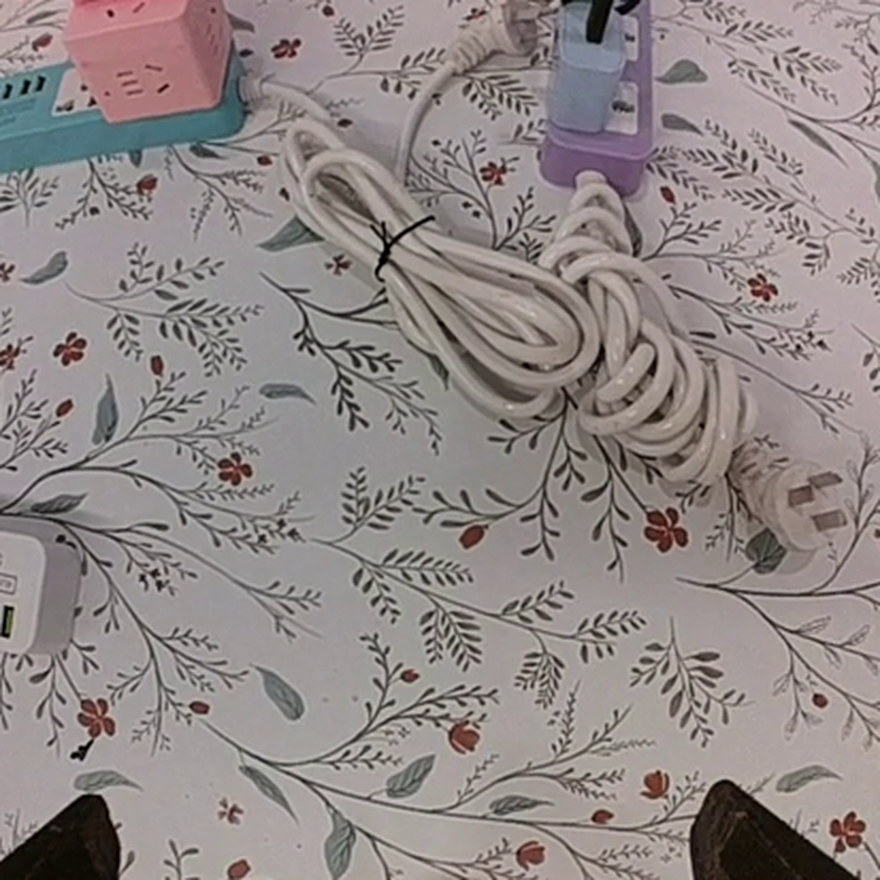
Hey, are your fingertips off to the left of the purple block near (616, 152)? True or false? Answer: true
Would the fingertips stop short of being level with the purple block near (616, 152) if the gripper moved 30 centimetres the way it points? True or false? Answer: false
